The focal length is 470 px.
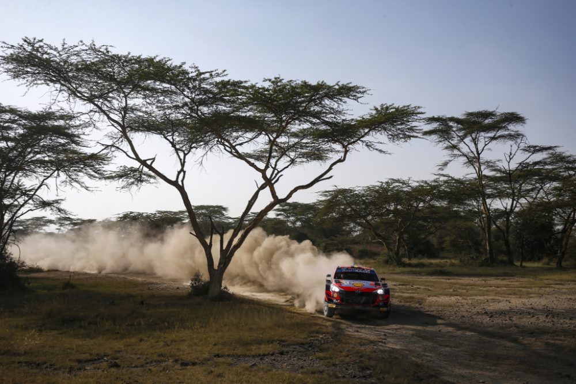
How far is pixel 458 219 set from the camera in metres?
48.7

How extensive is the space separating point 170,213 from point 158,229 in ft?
22.4

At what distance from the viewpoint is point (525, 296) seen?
795 inches

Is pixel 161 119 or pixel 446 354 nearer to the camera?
pixel 446 354

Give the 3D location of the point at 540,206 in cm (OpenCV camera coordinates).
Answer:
(1934, 110, 3612)

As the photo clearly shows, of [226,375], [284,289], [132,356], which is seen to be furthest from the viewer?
[284,289]

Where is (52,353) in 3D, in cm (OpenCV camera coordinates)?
(-509, 350, 1021)

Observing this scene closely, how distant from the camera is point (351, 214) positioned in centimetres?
4553

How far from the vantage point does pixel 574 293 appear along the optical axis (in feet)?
70.4

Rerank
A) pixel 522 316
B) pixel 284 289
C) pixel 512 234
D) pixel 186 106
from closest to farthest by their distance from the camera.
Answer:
pixel 522 316 → pixel 186 106 → pixel 284 289 → pixel 512 234

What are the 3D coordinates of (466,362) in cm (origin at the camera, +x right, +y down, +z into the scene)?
(380, 364, 1005)

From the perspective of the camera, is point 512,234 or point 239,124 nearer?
point 239,124

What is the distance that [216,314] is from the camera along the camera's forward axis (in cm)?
1562

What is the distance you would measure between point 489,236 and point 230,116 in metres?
30.1

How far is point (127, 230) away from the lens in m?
50.8

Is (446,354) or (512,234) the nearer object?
(446,354)

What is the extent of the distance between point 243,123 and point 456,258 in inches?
1677

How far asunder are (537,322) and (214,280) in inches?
473

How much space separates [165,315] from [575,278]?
2491 centimetres

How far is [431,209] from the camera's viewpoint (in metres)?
46.1

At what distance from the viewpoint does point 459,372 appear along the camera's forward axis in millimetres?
9312

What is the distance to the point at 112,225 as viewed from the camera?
53.6 m

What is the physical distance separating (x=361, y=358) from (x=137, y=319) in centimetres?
759
